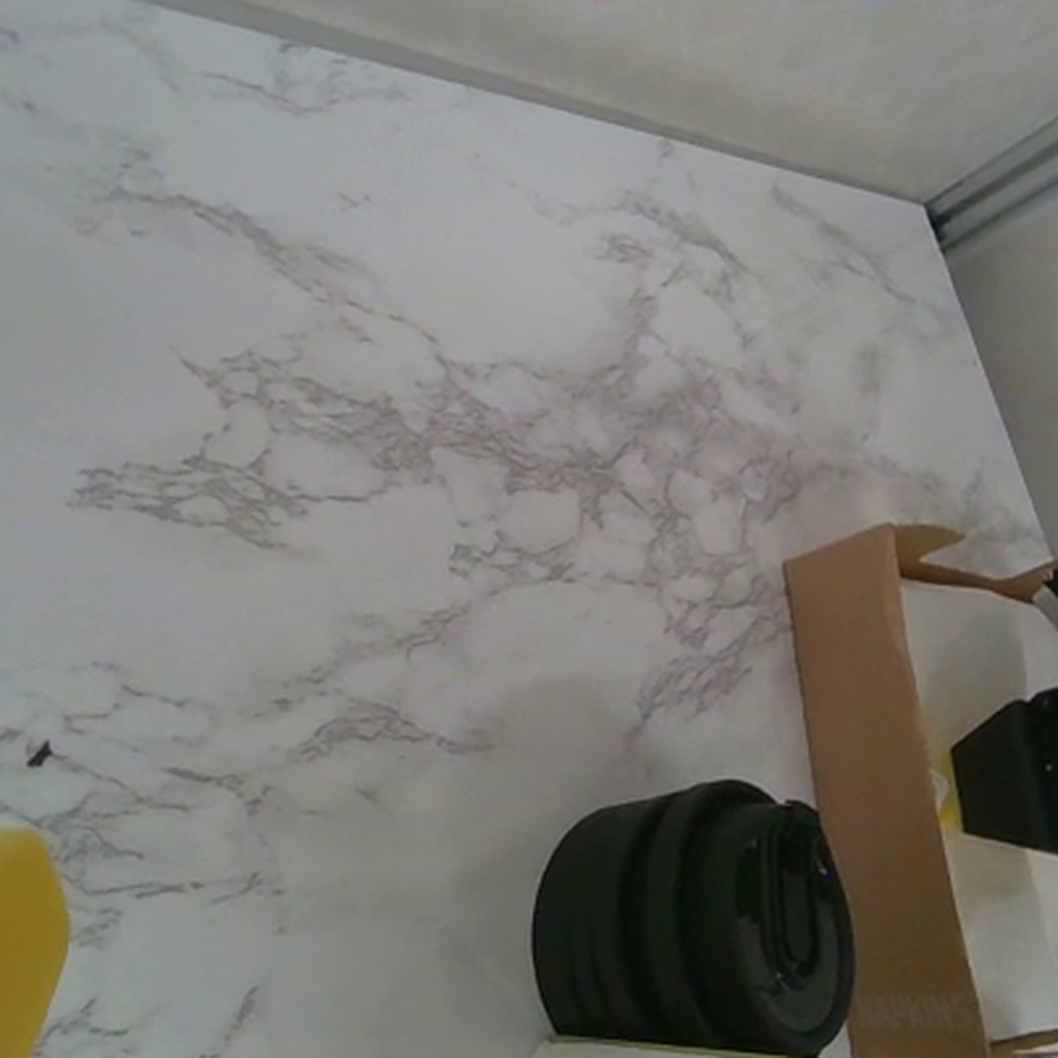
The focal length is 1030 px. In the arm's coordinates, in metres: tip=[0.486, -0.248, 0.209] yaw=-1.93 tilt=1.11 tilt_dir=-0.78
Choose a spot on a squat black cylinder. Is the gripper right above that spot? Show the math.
Squat black cylinder: at (694, 925)
Spot straight below the gripper: (46, 977)
Offset right in the image ≈ 0.148 m
Offset up in the image ≈ 0.019 m
Image right, in the arm's axes = (cos(yaw), sin(yaw)) = (cos(-1.93), sin(-1.93)) = (-0.352, -0.936)
Image up, in the arm's axes = (-sin(yaw), cos(yaw)) = (0.936, -0.352)
Move = offset right × image right + offset up × image up = 0.148 × (-0.352, -0.936) + 0.019 × (0.936, -0.352) = (-0.034, -0.145) m
Goal = tip + move = (0.486, -0.248) + (-0.034, -0.145) = (0.452, -0.393) m
Length of the move = √((-0.034)² + (-0.145)²) = 0.149 m
Lined up (within 0.02 m)? 0.149 ≥ 0.02, so no
